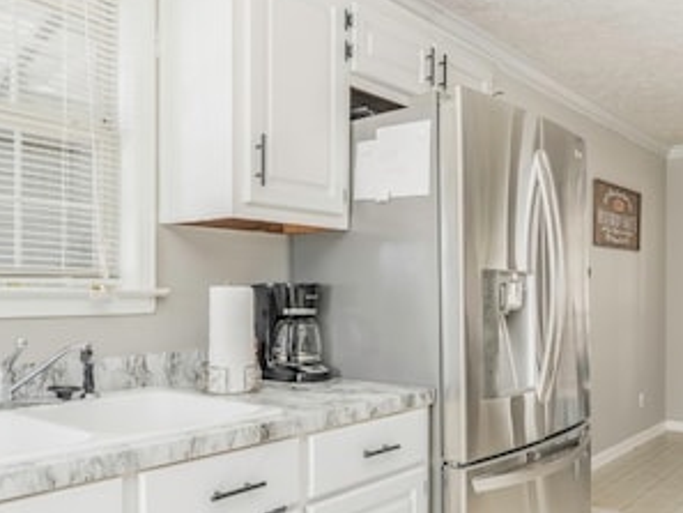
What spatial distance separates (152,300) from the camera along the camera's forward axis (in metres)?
2.12

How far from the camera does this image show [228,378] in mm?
2016

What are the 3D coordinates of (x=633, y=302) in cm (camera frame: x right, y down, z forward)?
(223, 35, 519)

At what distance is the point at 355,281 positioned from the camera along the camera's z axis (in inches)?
89.5

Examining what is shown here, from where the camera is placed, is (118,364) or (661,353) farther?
(661,353)

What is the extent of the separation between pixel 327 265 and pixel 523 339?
69 cm

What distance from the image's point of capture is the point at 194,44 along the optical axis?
6.94ft

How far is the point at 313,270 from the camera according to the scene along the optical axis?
2.43 meters

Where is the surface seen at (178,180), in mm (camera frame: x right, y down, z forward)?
(-485, -224, 2144)

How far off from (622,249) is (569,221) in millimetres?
2877

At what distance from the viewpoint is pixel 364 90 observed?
7.87ft

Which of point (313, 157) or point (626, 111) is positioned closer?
point (313, 157)

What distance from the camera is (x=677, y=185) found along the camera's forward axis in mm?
5804

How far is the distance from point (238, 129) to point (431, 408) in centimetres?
98

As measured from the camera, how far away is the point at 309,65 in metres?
2.18

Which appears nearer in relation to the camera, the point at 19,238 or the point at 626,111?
the point at 19,238

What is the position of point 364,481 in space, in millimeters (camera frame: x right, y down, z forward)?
(65, 606, 1847)

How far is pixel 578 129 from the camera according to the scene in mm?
4580

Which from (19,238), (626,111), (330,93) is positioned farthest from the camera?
(626,111)

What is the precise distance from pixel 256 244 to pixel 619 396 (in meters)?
3.58

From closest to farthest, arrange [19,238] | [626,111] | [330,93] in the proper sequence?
[19,238] → [330,93] → [626,111]

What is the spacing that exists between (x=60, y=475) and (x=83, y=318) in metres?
0.81

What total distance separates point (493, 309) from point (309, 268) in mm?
684
